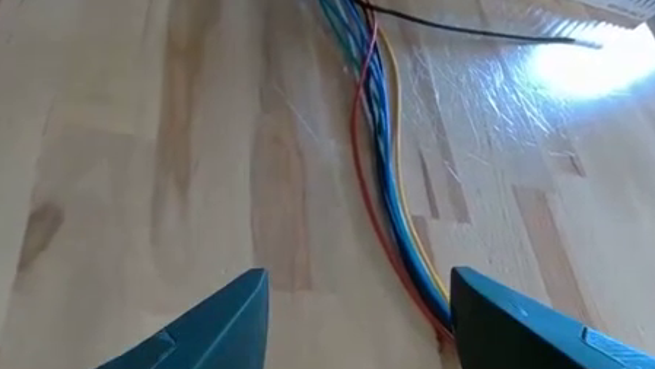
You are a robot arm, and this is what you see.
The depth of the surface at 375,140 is 28 centimetres.
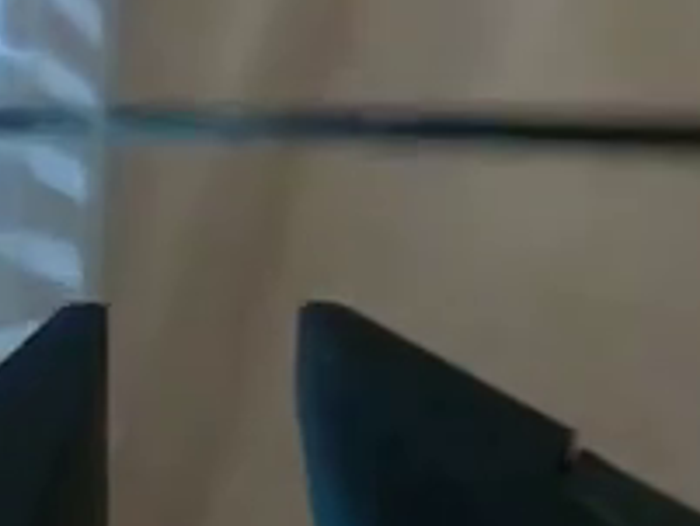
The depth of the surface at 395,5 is 20 centimetres.
